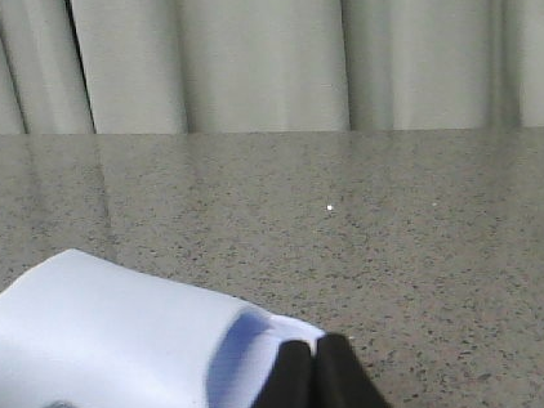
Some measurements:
The spot at pixel (217, 270) is farther from the camera than the spot at pixel (266, 335) by 104 millimetres.
The front-to-back separation from the spot at pixel (111, 345) back to the spot at pixel (529, 58) is 377 millimetres.
From the camera's viewpoint, the farther of the spot at pixel (123, 3) and the spot at pixel (531, 238) is the spot at pixel (123, 3).
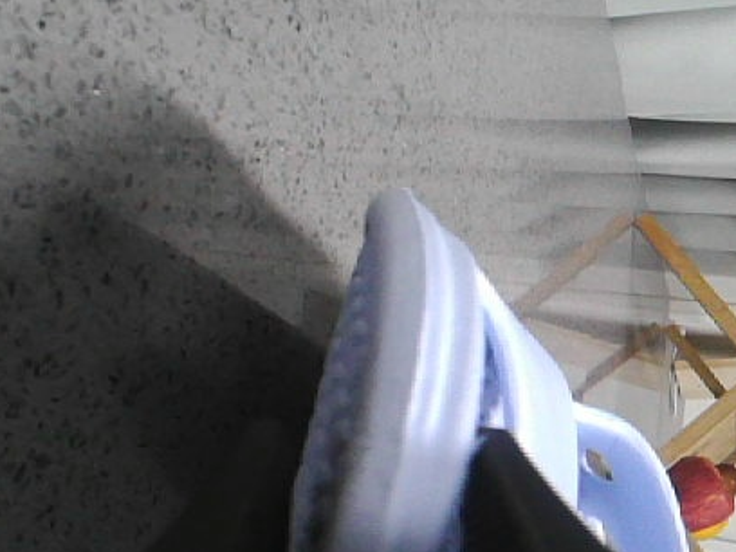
The spot at pixel (107, 493) is farther from the camera than the spot at pixel (244, 460) by 81 millimetres.
The front-to-back separation from the spot at pixel (242, 404) back to the spot at pixel (670, 83) is 516 millimetres.
From the camera's viewpoint, the farther of the spot at pixel (78, 314) and the spot at pixel (395, 231) is the spot at pixel (78, 314).
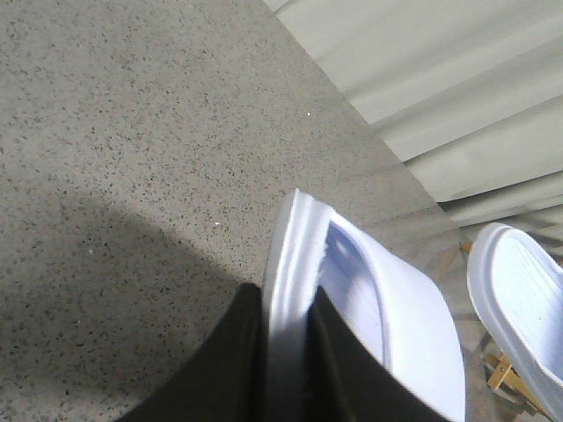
The spot at pixel (372, 168) is farther from the camera than the spot at pixel (180, 129) by 319 millimetres.
The front-to-back separation from the spot at pixel (38, 383) back to the spot at pixel (330, 123) is 374 millimetres.
From the camera's viewpoint, the farther of the spot at pixel (85, 169) and the spot at pixel (188, 25) is the spot at pixel (188, 25).
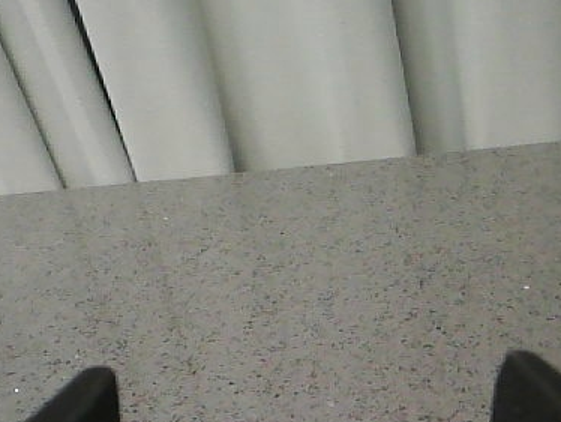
From the camera's viewpoint, the farther of the spot at pixel (303, 370) and the spot at pixel (8, 266) is the spot at pixel (8, 266).
